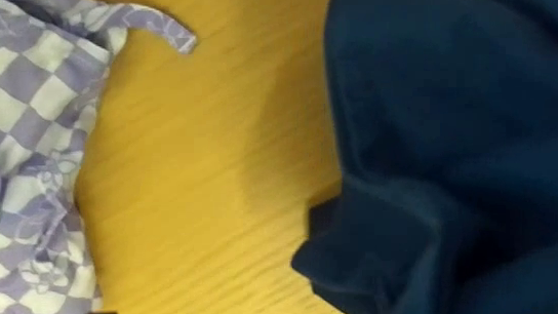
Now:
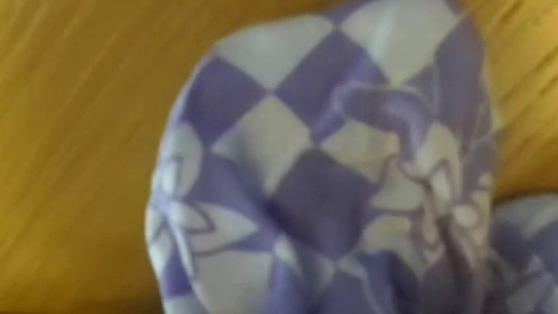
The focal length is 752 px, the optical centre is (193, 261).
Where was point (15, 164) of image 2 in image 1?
out of view
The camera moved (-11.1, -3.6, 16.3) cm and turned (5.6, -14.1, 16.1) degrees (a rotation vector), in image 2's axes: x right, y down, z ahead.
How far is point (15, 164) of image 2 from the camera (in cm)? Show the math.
In image 1: out of view, so can't triangulate
Depth by eye ≈ 15.8 cm
